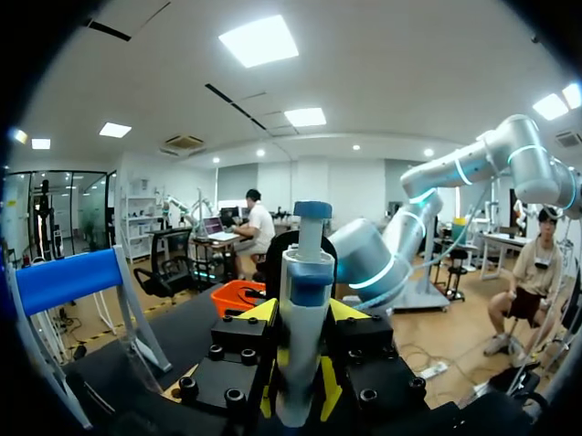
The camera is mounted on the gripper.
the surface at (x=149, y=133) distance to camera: 2.74 meters
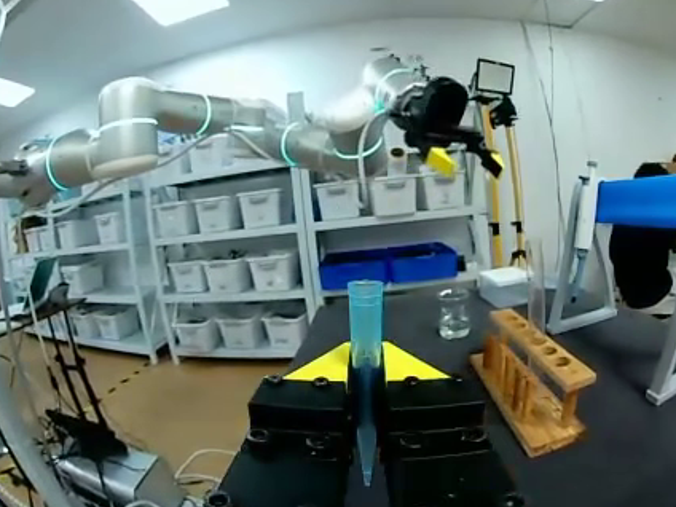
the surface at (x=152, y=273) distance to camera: 2.62 meters
